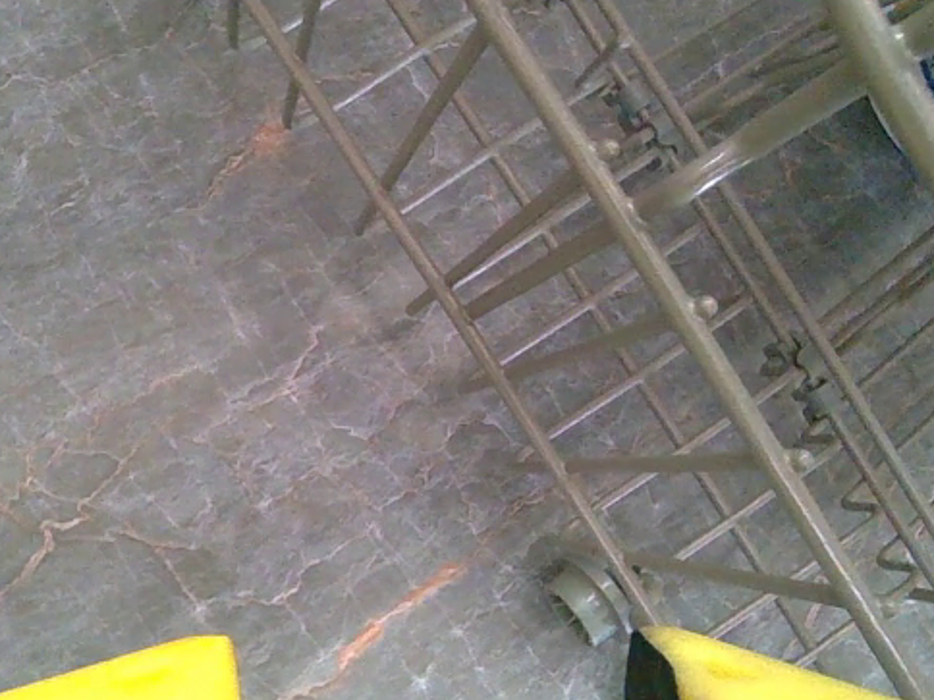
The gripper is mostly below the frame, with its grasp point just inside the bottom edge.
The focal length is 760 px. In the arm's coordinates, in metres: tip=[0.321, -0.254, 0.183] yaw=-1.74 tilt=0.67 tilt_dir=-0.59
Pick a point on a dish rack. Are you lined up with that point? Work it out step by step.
Dish rack: pixel (784, 484)
Going straight down, the gripper lands at: (284, 566)
Offset right in the image ≈ 0.061 m
Offset up in the image ≈ 0.023 m
Image right, in the arm's axes = (cos(yaw), sin(yaw)) = (cos(-1.74), sin(-1.74)) = (-0.168, -0.986)
Image up, in the arm's axes = (-sin(yaw), cos(yaw)) = (0.986, -0.168)
Move = offset right · image right + offset up · image up = 0.061 · (-0.168, -0.986) + 0.023 · (0.986, -0.168) = (0.012, -0.064) m
New position = tip + move = (0.321, -0.254) + (0.012, -0.064) = (0.333, -0.318) m
Length of the move = √(0.012² + (-0.064)²) = 0.065 m
Lined up (within 0.02 m)? 0.065 ≥ 0.02, so no
